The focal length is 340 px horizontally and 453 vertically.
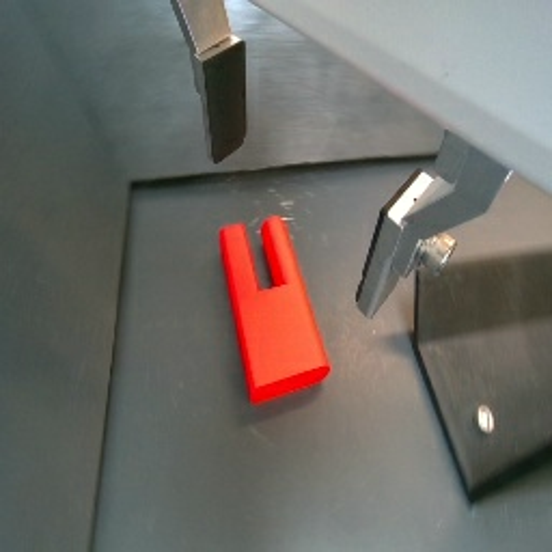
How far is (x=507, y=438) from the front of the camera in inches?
8.04

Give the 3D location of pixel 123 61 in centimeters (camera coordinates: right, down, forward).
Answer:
(-12.2, -13.6, 28.0)

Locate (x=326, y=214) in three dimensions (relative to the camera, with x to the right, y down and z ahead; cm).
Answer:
(5.0, -4.2, 29.7)

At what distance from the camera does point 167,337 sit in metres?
0.233

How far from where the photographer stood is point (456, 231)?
0.968 feet

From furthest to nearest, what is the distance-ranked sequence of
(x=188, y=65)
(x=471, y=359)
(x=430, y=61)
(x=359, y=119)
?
(x=359, y=119) → (x=188, y=65) → (x=471, y=359) → (x=430, y=61)

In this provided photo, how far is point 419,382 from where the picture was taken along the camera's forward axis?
22.7 cm

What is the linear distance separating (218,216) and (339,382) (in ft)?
0.471

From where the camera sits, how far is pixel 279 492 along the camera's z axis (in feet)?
0.627

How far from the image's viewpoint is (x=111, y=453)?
19.6 centimetres

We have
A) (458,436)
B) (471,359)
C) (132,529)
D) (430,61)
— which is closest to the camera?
(430,61)

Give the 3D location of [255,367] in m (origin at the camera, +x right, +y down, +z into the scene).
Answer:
(-0.008, 0.041, 0.205)

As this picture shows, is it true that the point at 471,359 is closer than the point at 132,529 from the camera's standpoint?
No

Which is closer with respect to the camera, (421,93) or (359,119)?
(421,93)

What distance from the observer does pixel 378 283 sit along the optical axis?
0.122 metres

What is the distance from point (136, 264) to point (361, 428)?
0.185 m

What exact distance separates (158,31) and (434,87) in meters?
0.281

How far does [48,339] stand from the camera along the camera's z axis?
7.34 inches

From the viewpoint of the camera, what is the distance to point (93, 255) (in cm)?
23.1

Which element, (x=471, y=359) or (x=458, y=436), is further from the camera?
(x=471, y=359)

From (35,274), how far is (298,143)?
21.7cm

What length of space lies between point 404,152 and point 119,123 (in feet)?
0.851

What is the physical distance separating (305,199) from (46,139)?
0.660 feet
